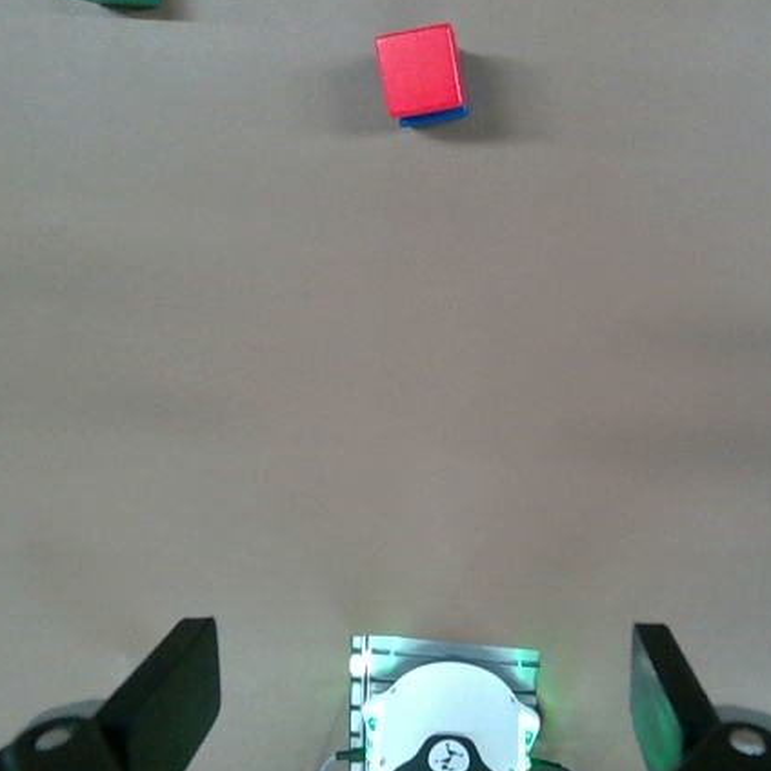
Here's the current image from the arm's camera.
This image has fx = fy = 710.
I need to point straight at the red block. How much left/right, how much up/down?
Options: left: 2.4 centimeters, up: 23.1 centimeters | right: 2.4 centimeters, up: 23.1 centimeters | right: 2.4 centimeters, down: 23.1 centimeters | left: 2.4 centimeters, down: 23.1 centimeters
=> left: 2.4 centimeters, up: 23.1 centimeters
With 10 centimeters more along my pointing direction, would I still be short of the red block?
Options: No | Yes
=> Yes
